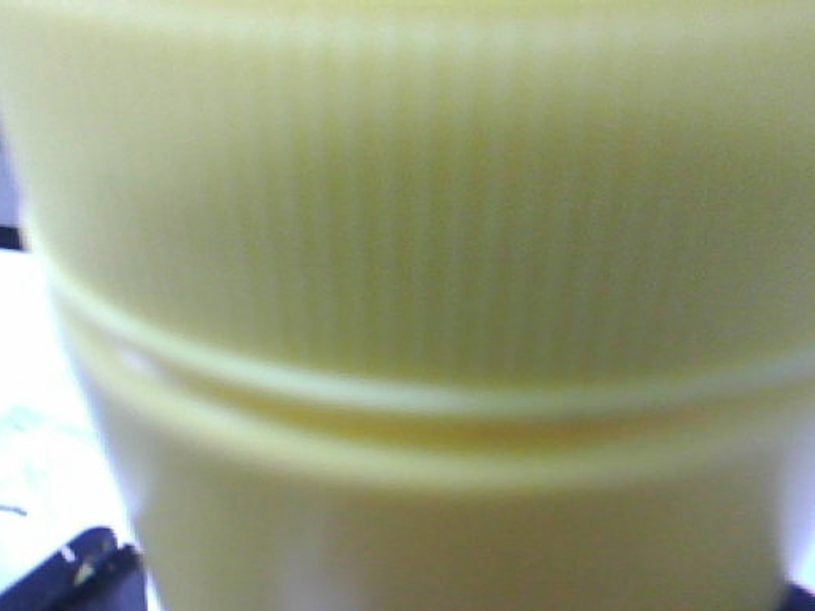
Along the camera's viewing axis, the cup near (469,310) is 12.4 centimetres out.
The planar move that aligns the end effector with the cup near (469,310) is 1.2 centimetres to the right and 3.5 centimetres up.
